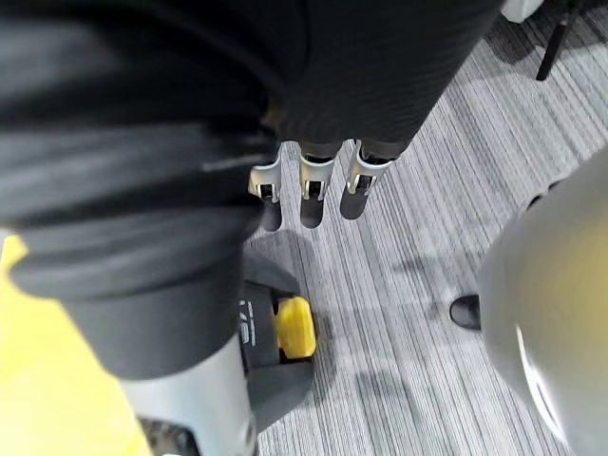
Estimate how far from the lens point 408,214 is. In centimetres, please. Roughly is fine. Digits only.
61
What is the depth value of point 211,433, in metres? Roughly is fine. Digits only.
0.07
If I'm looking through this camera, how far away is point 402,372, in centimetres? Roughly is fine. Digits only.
54
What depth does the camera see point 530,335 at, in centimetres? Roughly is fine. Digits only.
15
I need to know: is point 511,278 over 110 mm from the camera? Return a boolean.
true
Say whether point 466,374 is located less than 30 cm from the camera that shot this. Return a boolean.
false
